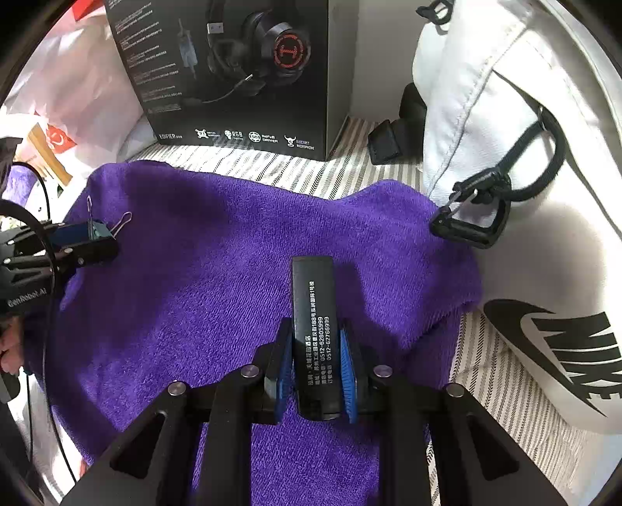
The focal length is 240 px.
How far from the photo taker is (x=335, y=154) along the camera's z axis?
0.646 ft

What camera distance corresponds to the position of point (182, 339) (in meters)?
0.123

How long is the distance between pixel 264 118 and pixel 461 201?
16.0 cm

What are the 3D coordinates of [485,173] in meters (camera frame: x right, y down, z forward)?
(0.057, -0.031, 0.061)

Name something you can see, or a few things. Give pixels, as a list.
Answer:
- white Nike drawstring bag (525, 195)

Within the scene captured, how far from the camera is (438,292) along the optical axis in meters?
0.103

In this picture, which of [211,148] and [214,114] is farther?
[211,148]

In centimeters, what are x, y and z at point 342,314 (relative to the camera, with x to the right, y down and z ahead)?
(1.4, 2.6, 12.6)

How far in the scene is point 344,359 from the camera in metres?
0.094

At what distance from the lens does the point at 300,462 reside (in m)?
0.093

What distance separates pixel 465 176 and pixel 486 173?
2.1 centimetres

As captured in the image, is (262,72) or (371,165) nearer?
(262,72)

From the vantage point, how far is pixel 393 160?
7.39 inches

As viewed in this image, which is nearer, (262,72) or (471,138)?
(471,138)

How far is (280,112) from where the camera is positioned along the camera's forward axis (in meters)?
0.155

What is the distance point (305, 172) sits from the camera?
0.613ft

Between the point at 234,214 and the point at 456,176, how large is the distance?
12.6 centimetres

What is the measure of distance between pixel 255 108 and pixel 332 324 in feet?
0.552
